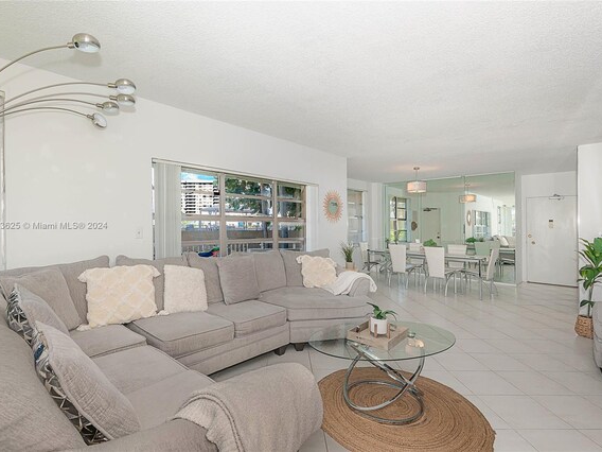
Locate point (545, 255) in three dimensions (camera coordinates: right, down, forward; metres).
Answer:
(5.64, 0.67, 7.04)

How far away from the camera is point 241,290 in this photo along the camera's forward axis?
11.1 ft

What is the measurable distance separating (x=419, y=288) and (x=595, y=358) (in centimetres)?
391

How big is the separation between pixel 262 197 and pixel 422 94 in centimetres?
262

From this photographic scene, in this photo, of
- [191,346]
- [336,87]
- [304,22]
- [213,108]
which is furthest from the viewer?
[213,108]

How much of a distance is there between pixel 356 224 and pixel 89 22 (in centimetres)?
729

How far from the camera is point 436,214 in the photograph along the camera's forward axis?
27.9 feet

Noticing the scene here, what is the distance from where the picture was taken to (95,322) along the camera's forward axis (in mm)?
2459

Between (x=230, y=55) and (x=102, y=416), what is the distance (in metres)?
2.40

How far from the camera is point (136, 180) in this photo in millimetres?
3357

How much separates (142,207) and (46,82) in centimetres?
133

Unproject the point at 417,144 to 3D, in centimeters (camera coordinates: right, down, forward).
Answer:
(187, -130, 497)

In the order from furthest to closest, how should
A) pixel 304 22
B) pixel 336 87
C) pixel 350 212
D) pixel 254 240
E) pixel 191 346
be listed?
1. pixel 350 212
2. pixel 254 240
3. pixel 336 87
4. pixel 191 346
5. pixel 304 22

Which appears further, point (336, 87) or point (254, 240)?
point (254, 240)

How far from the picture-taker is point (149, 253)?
11.4 feet

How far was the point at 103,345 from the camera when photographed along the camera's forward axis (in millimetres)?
2103

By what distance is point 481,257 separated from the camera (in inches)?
238

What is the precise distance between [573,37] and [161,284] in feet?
12.3

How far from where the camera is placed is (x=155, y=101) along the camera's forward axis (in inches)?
136

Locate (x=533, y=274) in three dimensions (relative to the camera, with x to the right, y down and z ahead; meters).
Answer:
(5.49, 1.14, 7.20)

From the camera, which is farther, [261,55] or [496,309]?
[496,309]

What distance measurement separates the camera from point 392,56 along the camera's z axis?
2398 millimetres
